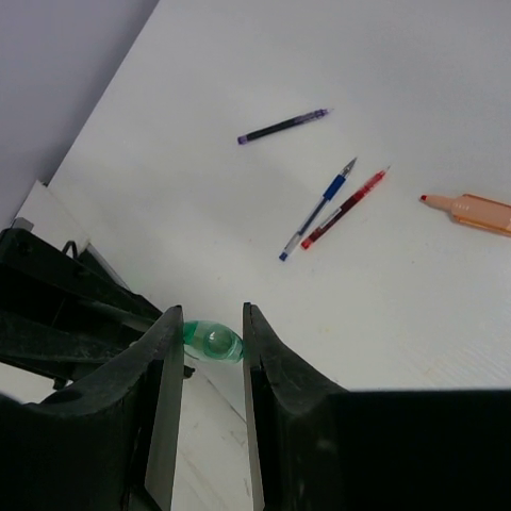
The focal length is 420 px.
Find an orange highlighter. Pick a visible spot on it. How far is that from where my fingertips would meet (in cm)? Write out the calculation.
Where the fingertips would meet: at (215, 313), depth ≈ 14.9 cm
Orange highlighter: at (473, 210), depth ≈ 38.3 cm
Forward = object depth - fingertip depth = 38.3 - 14.9 = 23.4 cm
Right of the fingertips ≈ 22.9 cm
Down from the fingertips ≈ -6.4 cm
Straight-line distance = √(forward² + right² + down²) = √(23.4² + 22.9² + (-6.4)²) = 33.4 cm
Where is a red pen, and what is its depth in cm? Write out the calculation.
Position in the image: (373, 181)
Edges: (302, 247), (390, 166)
Size in pixels = √((390 - 302)² + (247 - 166)²) = 120 px
Actual size ≈ 12.4 cm
Distance = focal length · actual size / size in pixels = 420 · 12.4 / 120 = 43.4 cm
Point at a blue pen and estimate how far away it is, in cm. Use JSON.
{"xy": [340, 180], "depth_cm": 45.6}
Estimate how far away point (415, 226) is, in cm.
41.7
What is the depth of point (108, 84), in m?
0.697
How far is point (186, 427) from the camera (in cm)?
50.9
